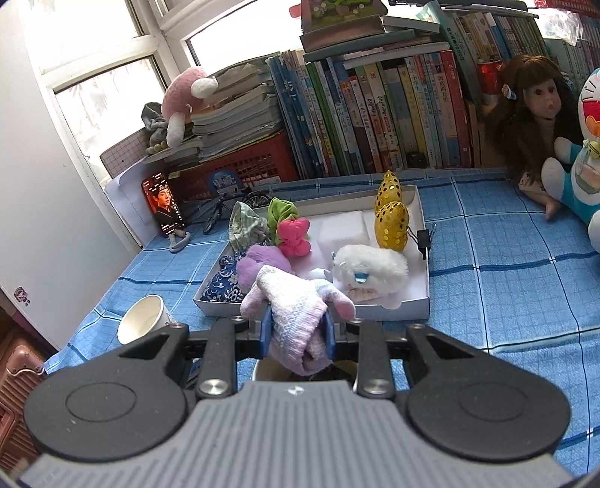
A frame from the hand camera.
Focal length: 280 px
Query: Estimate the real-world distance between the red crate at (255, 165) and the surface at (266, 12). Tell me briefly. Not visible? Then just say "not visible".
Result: Roughly 0.453m in a straight line.
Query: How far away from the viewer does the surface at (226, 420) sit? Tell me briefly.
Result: Somewhere near 0.046m.
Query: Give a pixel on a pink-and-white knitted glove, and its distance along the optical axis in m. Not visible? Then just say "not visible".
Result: (296, 300), 0.124m
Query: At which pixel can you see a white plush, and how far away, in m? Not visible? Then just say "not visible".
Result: (371, 266), 0.277m
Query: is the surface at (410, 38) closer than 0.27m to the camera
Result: no
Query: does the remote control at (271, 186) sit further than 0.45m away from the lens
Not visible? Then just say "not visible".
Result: not visible
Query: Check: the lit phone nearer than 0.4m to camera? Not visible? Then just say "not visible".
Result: no
